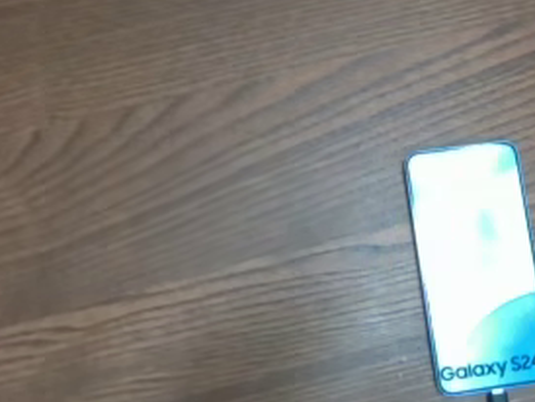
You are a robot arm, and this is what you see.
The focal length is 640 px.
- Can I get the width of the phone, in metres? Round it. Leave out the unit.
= 0.07
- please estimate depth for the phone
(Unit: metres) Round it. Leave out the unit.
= 0.41
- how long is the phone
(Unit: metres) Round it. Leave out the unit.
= 0.16
